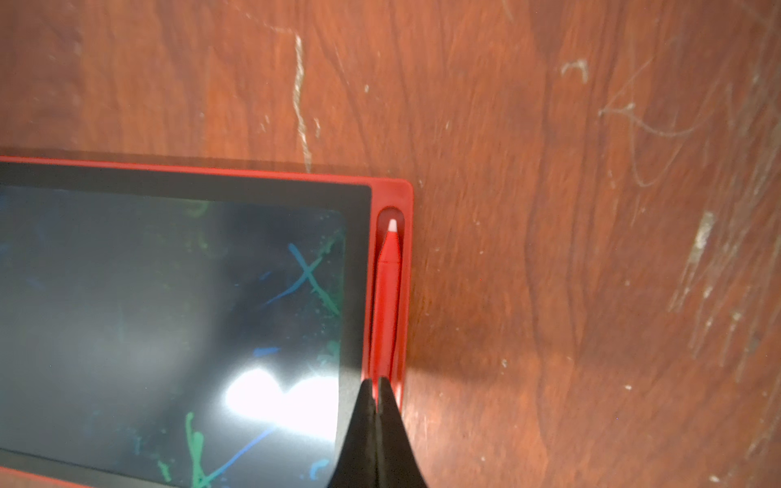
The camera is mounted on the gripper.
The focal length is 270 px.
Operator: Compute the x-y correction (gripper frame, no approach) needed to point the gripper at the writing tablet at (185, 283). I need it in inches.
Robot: Shift 3.2 inches to the left and 0.9 inches up.
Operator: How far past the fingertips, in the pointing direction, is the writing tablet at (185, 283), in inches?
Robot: Roughly 1.2 inches.
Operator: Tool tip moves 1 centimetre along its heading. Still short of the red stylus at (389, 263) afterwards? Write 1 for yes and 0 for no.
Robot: 1
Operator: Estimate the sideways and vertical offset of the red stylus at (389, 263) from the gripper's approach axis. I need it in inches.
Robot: The alignment correction needed for the red stylus at (389, 263) in the gripper frame is 0.1 inches to the right and 1.4 inches up.
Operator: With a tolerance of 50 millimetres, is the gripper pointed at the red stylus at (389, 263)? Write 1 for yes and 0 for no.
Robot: 1
